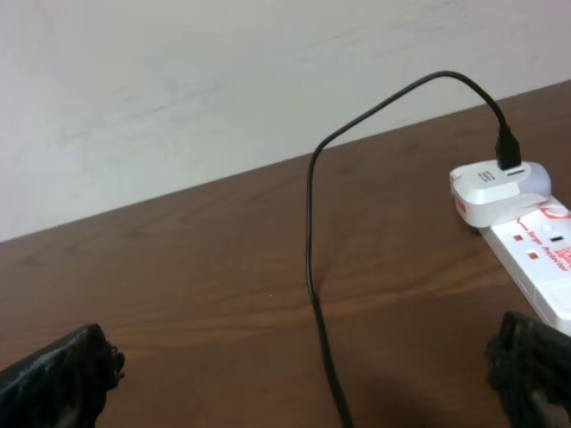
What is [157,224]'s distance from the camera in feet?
1.913

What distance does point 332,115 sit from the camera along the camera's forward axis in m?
0.588

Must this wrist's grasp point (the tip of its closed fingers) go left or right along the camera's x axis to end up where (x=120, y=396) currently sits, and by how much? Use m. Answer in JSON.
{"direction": "left", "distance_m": 0.139}

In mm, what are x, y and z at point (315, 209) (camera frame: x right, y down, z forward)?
(37, -5, 470)

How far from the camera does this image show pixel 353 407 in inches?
9.88

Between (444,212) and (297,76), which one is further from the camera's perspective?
(297,76)

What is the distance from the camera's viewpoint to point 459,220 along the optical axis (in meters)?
0.367

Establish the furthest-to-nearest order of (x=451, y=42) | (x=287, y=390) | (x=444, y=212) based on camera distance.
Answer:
(x=451, y=42)
(x=444, y=212)
(x=287, y=390)

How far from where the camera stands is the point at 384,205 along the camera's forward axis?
43.0 centimetres

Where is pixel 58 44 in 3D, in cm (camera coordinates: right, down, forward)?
(-32.3, -24.2, 55.1)

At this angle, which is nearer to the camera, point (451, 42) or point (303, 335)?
point (303, 335)

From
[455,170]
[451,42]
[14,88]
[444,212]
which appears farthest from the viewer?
[14,88]

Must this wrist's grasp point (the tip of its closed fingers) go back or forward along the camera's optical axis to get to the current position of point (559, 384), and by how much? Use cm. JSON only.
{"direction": "back", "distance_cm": 2.2}

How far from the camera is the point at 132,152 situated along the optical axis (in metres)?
0.633

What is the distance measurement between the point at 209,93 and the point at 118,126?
6.28 inches

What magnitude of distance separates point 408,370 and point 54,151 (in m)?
0.633

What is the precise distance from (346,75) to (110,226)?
44.3 cm

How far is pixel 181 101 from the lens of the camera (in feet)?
1.922

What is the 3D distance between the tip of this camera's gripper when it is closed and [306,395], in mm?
198

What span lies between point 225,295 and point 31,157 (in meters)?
0.477

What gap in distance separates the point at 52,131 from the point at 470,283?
636 millimetres

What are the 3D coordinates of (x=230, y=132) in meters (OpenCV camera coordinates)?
(-0.087, -0.128, 0.608)

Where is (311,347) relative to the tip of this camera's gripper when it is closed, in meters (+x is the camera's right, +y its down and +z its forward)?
(0.019, 0.070, 0.207)

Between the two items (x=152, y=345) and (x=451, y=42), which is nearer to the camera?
(x=152, y=345)

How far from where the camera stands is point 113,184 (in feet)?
2.183

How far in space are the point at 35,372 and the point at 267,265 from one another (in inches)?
13.37

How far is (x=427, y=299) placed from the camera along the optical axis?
0.303 meters
